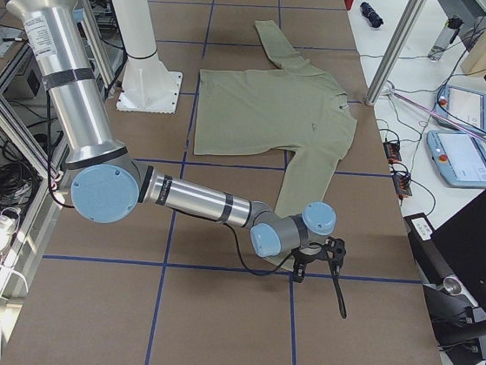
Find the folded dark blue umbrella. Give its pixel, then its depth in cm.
(372, 16), 201.0 cm
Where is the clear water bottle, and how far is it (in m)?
(444, 39), 1.861 m
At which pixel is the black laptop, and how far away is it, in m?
(466, 252), 0.895 m
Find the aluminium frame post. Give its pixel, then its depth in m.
(414, 6), 1.072 m
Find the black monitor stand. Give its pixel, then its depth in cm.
(458, 326), 97.5 cm
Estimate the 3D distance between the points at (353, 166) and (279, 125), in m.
0.343
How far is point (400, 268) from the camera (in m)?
1.016
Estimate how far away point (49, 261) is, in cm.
102.6
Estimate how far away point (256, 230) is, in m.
0.737
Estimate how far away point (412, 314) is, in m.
0.940
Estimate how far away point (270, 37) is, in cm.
175.5
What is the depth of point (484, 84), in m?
1.700
